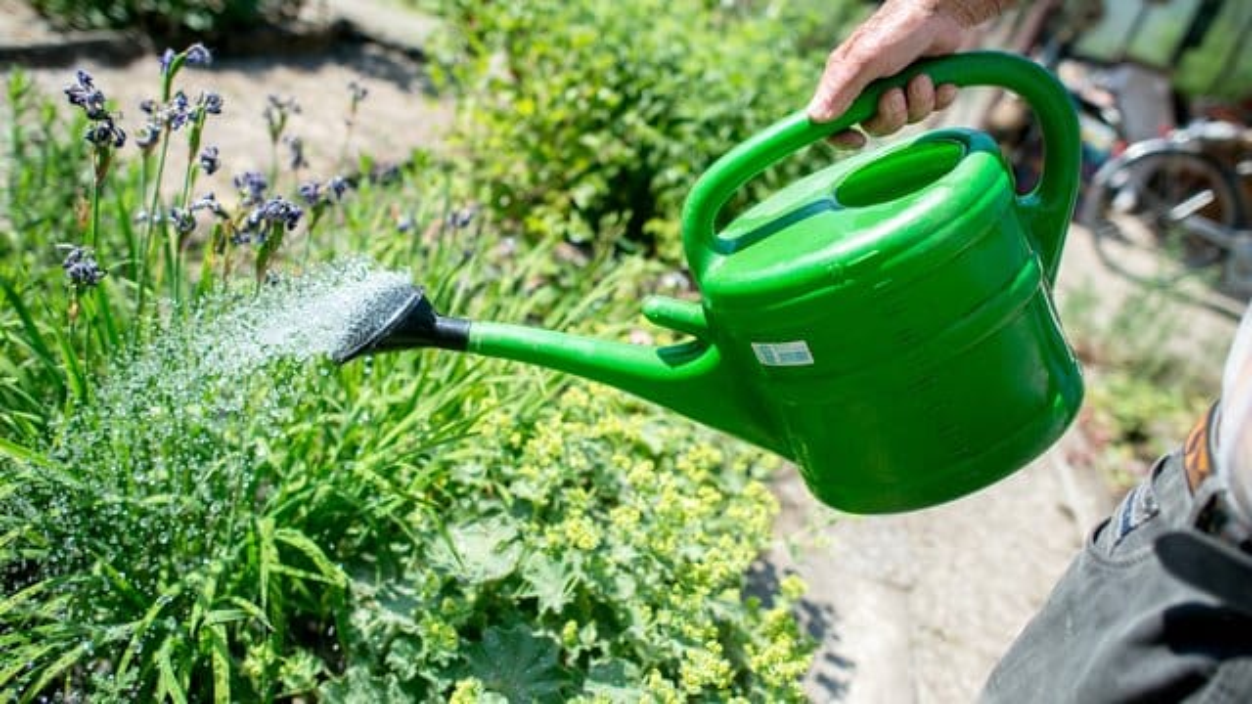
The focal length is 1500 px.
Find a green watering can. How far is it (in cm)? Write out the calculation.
Position in the image: (851, 306)
Edges: (341, 358), (1051, 270)
Size in pixels = √((1051 − 341)² + (358 − 270)²) = 715 px
Real size ≈ 60.5 cm
Distance = focal length × real size / size in pixels = 1500 × 60.5 / 715 = 126.9 cm
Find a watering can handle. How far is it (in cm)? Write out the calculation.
Position in the image: (941, 71)
Edges: (691, 188), (1074, 126)
Size in pixels = √((1074 − 691)² + (188 − 126)²) = 388 px
Real size ≈ 33.7 cm
Distance = focal length × real size / size in pixels = 1500 × 33.7 / 388 = 130.3 cm
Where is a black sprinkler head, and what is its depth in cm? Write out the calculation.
Position in the image: (400, 325)
Edges: (343, 335), (468, 321)
Size in pixels = √((468 − 343)² + (335 − 321)²) = 126 px
Real size ≈ 10.7 cm
Distance = focal length × real size / size in pixels = 1500 × 10.7 / 126 = 127.4 cm
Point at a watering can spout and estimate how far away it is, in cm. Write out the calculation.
Position in the image: (581, 356)
Edges: (362, 317), (765, 415)
Size in pixels = √((765 − 362)² + (415 − 317)²) = 415 px
Real size ≈ 36.9 cm
Distance = focal length × real size / size in pixels = 1500 × 36.9 / 415 = 133.4 cm
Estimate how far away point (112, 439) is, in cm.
147.6
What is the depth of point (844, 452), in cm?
129.6
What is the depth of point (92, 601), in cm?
145.6
